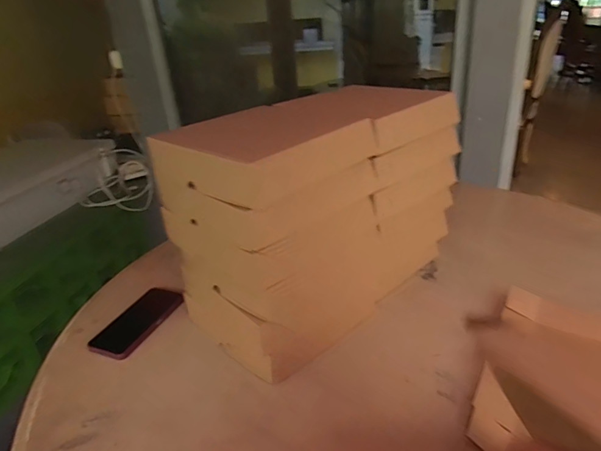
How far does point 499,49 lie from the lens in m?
1.571

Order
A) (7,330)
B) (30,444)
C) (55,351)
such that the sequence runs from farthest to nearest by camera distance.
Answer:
(7,330)
(55,351)
(30,444)

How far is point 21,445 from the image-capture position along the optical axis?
1.709 ft

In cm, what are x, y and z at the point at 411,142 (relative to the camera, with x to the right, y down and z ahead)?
(17.1, -12.8, 63.6)

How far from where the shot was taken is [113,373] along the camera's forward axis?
2.029ft

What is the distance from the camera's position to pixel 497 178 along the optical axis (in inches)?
67.46

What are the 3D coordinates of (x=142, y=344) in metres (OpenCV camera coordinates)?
(-0.257, 0.193, 0.667)

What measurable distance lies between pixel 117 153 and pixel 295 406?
1.941 m

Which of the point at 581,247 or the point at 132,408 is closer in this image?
the point at 132,408

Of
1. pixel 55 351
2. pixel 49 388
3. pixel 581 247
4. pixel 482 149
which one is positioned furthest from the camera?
pixel 482 149

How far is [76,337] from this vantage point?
2.241 feet

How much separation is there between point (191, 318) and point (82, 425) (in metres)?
0.218

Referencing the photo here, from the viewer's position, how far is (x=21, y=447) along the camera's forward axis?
51.9cm

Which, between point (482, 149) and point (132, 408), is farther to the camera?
point (482, 149)

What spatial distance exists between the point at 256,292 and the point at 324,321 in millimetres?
143

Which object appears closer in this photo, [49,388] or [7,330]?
[49,388]

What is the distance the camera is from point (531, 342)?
0.583 m

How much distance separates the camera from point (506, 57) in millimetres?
1574

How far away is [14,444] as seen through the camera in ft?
1.718

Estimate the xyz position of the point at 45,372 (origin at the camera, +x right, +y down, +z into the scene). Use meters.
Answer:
(-0.385, 0.221, 0.620)

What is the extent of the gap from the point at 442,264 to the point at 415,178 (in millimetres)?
256

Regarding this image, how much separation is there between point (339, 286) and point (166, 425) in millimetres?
297

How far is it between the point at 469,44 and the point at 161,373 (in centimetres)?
165.5
